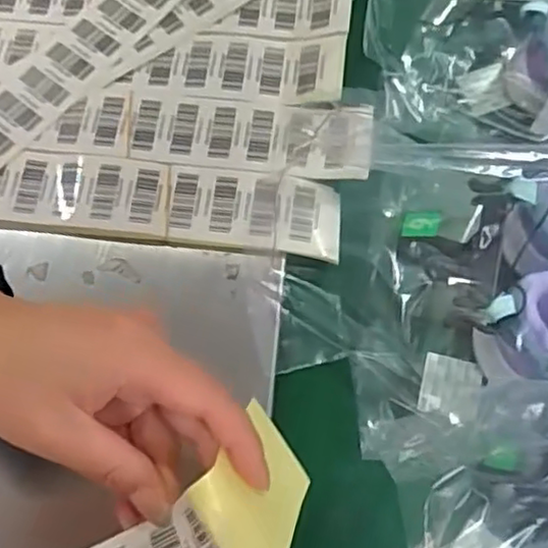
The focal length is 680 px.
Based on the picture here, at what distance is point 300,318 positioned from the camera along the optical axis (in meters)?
0.417

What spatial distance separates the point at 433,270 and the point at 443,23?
21.9cm

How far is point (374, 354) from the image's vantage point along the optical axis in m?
0.419

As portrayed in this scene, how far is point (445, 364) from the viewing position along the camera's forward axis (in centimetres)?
42.2

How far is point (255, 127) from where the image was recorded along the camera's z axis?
1.491ft

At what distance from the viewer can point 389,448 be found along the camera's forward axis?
400 mm

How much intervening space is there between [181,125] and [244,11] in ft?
0.332

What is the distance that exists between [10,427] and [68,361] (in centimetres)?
3.9

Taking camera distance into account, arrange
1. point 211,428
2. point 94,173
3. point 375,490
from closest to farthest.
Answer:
1. point 211,428
2. point 375,490
3. point 94,173

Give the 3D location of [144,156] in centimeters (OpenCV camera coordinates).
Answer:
(-8.5, -7.7, 44.8)

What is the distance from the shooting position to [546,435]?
0.373 m

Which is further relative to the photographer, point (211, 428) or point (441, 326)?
point (441, 326)

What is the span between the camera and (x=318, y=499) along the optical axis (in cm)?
39.1

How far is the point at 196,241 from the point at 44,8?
0.721ft

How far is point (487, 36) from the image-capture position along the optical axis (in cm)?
51.0

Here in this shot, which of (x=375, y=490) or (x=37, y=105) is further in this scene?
(x=37, y=105)

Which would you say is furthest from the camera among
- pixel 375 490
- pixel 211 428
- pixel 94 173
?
pixel 94 173

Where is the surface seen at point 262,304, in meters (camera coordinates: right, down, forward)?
(-0.007, 0.018, 0.417)

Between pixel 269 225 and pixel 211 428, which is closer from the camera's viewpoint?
pixel 211 428

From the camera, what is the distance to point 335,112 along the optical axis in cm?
45.4

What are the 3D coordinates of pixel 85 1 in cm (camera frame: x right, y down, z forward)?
(-13.6, -19.6, 49.5)

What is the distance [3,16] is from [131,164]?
16.0 cm

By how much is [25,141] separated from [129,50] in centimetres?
9.6
